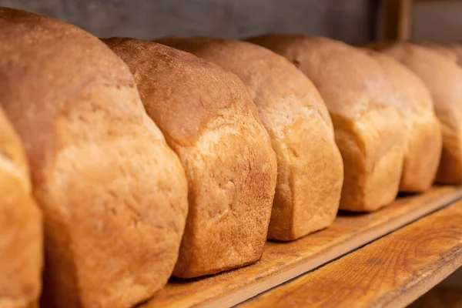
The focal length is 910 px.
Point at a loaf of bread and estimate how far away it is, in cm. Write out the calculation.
Pixel: (208, 153)
Opposite edges: (169, 47), (247, 262)
Size in pixels = sqrt((247 - 169)^2 + (262 - 47)^2) = 229 px
True size: about 17.0 cm
Depth = focal length * true size / size in pixels = 910 * 17.0 / 229 = 67.6 cm
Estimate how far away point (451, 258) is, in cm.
77.2
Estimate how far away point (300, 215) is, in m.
0.779
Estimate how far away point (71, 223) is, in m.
0.562
